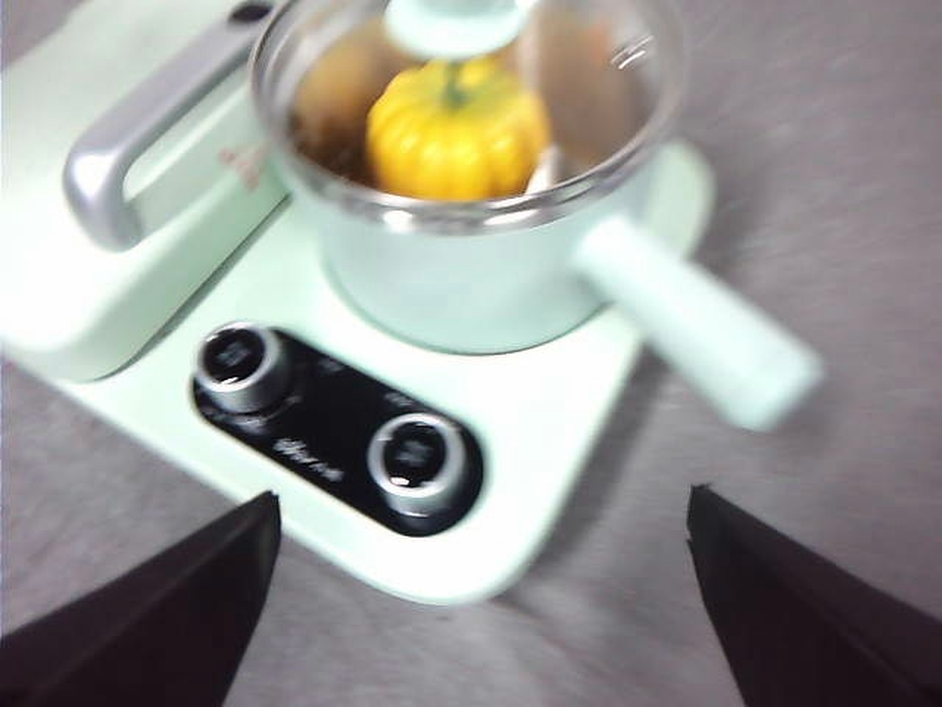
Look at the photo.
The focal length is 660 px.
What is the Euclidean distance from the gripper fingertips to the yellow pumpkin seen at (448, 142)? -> 0.197 m from the fingertips.
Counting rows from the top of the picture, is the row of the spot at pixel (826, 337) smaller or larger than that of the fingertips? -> The row number is smaller for the spot at pixel (826, 337).
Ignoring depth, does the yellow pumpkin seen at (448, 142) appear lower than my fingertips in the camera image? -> No.
